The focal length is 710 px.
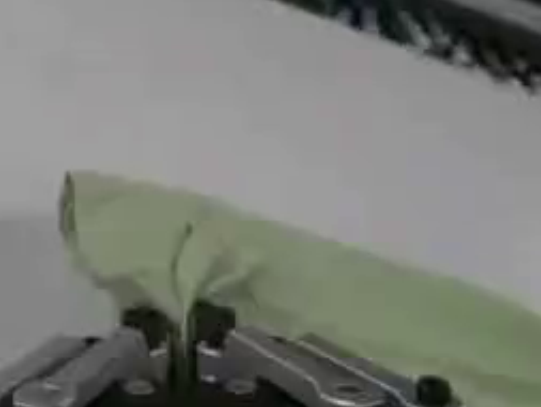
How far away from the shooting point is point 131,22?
17.24 inches

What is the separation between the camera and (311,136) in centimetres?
41.7

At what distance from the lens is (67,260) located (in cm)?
25.0

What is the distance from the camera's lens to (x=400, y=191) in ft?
1.342

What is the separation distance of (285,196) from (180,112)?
0.239 ft

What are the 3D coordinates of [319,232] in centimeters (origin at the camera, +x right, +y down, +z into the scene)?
(2.1, 1.3, 34.1)

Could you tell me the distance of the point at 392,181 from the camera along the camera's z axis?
1.357ft

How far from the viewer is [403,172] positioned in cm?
43.0

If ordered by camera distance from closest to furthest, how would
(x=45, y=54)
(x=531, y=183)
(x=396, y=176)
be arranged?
(x=45, y=54), (x=396, y=176), (x=531, y=183)

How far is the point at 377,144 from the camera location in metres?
0.445

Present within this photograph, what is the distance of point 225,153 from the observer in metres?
0.360

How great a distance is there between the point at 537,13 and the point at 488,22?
0.262 m

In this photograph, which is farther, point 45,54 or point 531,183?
point 531,183

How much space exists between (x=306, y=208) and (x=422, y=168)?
0.123 meters

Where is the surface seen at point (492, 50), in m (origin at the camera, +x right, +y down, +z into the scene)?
(0.471, -0.336, 1.624)

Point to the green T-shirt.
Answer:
[454, 365]

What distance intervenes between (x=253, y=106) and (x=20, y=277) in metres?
0.214
